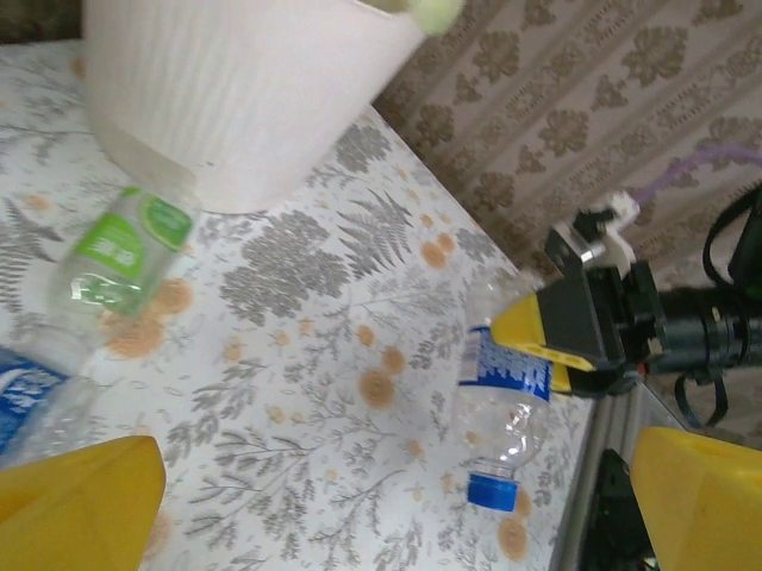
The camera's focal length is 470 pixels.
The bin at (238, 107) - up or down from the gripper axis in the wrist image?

Up.

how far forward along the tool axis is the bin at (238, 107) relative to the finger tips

28.5 cm.

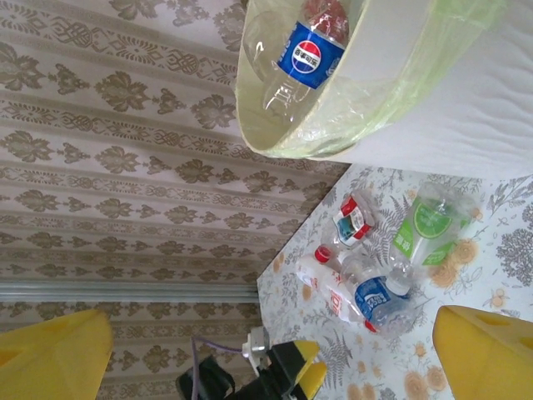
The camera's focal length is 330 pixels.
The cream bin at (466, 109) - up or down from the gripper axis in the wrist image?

Up.

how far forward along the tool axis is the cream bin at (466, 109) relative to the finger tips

16.7 cm.

